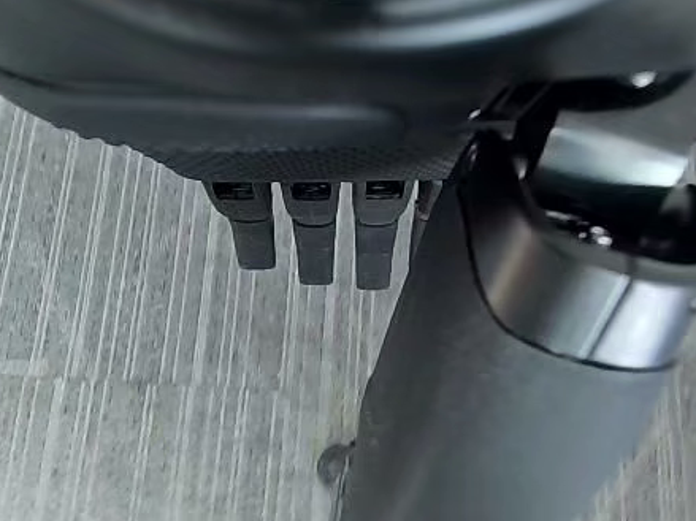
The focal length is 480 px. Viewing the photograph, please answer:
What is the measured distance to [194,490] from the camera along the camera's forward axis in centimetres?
50.5

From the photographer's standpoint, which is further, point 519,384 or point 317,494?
point 317,494

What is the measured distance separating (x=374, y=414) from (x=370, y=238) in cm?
8.4

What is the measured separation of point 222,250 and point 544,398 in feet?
1.72

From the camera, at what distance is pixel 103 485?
0.49 m

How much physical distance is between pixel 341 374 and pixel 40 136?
0.44 meters

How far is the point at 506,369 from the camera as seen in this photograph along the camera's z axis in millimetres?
61

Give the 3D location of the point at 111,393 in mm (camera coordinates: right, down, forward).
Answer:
(-252, 142, 512)

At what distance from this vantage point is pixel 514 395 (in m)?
0.06

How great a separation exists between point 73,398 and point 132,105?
21.35 inches

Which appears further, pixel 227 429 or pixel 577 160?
pixel 227 429

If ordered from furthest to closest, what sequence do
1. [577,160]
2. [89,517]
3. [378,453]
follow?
[89,517] → [378,453] → [577,160]

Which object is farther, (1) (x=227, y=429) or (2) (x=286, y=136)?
(1) (x=227, y=429)

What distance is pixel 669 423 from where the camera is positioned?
0.55 m

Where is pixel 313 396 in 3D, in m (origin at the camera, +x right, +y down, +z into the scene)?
(-0.039, 0.153, 0.534)

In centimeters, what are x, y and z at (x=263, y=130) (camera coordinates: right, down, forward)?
(-1.1, -1.8, 6.5)

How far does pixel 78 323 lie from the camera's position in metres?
0.52

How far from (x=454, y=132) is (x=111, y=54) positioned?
4.3cm

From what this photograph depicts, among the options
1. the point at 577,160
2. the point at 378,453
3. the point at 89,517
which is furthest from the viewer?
the point at 89,517

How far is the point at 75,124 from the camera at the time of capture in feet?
0.21

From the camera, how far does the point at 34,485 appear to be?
487 mm

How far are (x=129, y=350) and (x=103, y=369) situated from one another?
1.23 inches

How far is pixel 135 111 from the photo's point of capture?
6.2 centimetres
